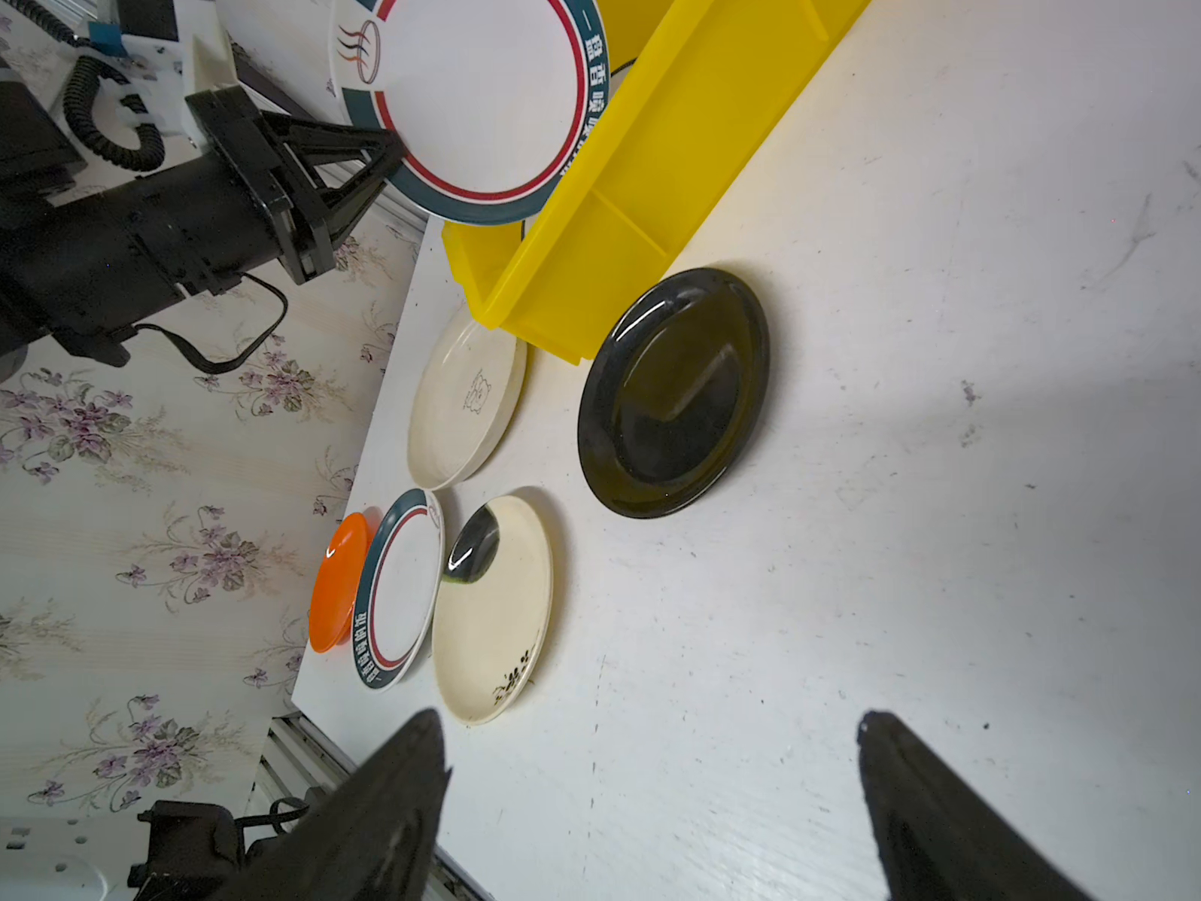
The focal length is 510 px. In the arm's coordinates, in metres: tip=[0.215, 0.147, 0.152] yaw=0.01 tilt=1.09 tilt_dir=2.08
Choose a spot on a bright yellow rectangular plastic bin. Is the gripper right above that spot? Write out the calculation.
Bright yellow rectangular plastic bin: pixel (730, 58)
Going straight down, the gripper lands at: (901, 711)
Gap right in the picture: about -0.010 m
Gap up in the picture: about 0.314 m
Picture right, in the arm's axes = (cos(yaw), sin(yaw)) = (cos(0.01), sin(0.01)) = (1.000, 0.010)
Picture up, in the arm's axes = (-sin(yaw), cos(yaw)) = (-0.010, 1.000)
Move = gap right * picture right + gap up * picture up = -0.010 * (1.000, 0.010) + 0.314 * (-0.010, 1.000) = (-0.013, 0.314) m
New position = tip + move = (0.215, 0.147) + (-0.013, 0.314) = (0.202, 0.461) m
Length of the move = sqrt((-0.013)^2 + 0.314^2) = 0.314 m
Lined up (within 0.02 m)? 0.314 >= 0.02, so no
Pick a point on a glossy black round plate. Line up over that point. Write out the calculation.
Glossy black round plate: pixel (674, 390)
Going straight down, the gripper lands at: (901, 711)
Gap right in the picture: about -0.101 m
Gap up in the picture: about 0.170 m
Picture right, in the arm's axes = (cos(yaw), sin(yaw)) = (cos(0.01), sin(0.01)) = (1.000, 0.010)
Picture up, in the arm's axes = (-sin(yaw), cos(yaw)) = (-0.010, 1.000)
Move = gap right * picture right + gap up * picture up = -0.101 * (1.000, 0.010) + 0.170 * (-0.010, 1.000) = (-0.103, 0.169) m
New position = tip + move = (0.215, 0.147) + (-0.103, 0.169) = (0.112, 0.316) m
Length of the move = sqrt((-0.103)^2 + 0.169^2) = 0.198 m
Lined up before the move (within 0.02 m)? 0.198 >= 0.02, so no
